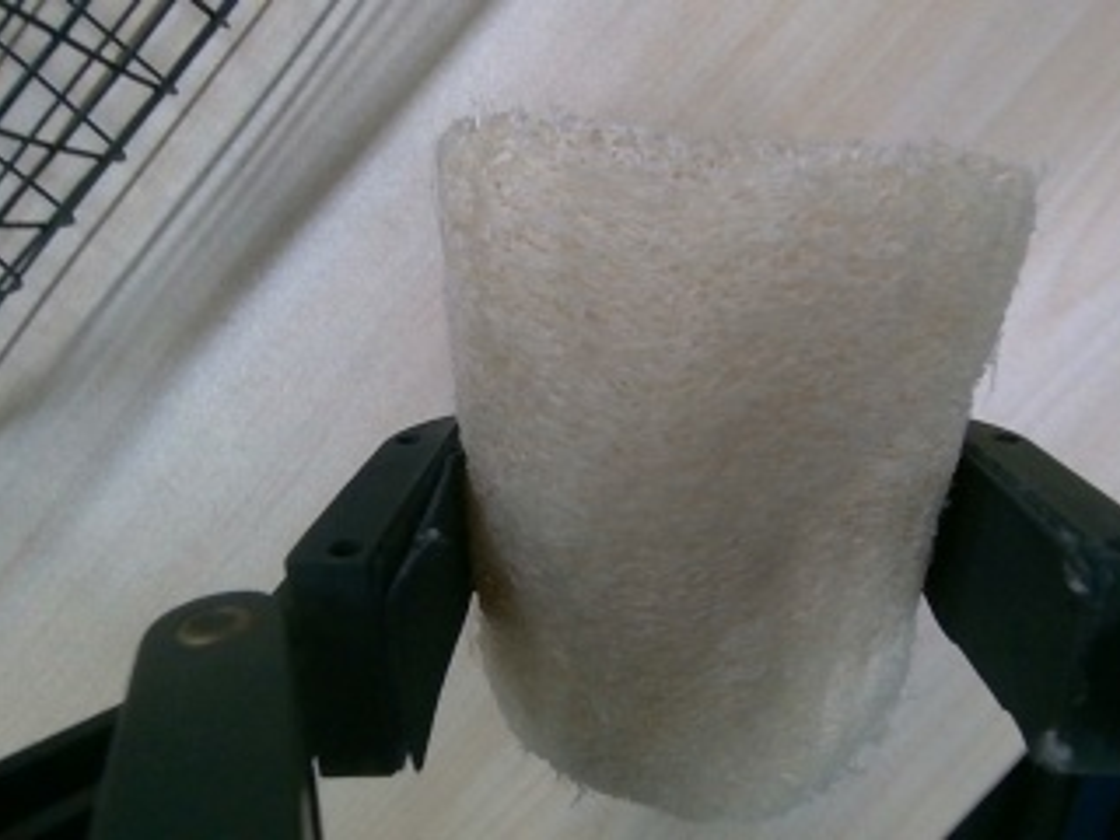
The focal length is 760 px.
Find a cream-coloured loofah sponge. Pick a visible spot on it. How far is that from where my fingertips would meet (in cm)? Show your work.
Where the fingertips would meet: at (691, 470), depth ≈ 11.4 cm
Cream-coloured loofah sponge: at (733, 299), depth ≈ 6.3 cm
Ahead = object depth - fingertip depth = 6.3 - 11.4 = -5.1 cm
Right of the fingertips ≈ -0.1 cm
Down from the fingertips ≈ -1.7 cm
Distance = √(ahead² + right² + down²) = √((-5.1)² + (-0.1)² + (-1.7)²) = 5.4 cm
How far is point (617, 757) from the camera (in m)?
0.09
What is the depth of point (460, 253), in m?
0.07
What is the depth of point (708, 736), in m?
0.08
